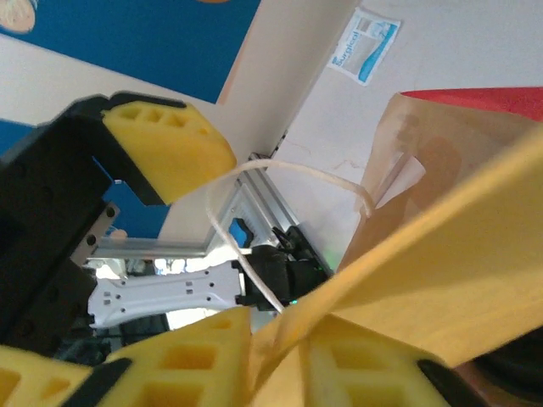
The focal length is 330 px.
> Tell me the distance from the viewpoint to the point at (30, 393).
The camera is 78 millimeters from the point at (30, 393).
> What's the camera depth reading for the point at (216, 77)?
It's 579 millimeters away.
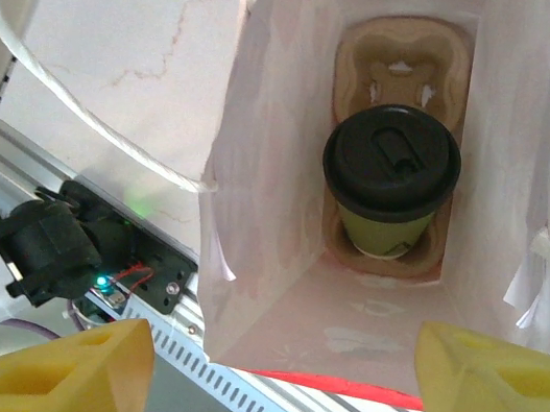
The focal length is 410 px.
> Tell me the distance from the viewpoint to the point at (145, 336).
The camera is 92 millimeters from the point at (145, 336).
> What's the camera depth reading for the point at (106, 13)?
It's 471 millimeters away.
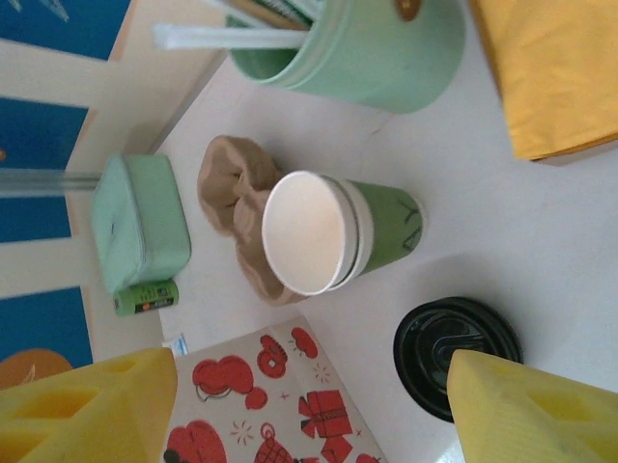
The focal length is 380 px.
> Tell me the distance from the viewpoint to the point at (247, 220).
The camera is 405 millimeters from the point at (247, 220).
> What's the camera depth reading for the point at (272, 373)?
It's 393 millimeters away.
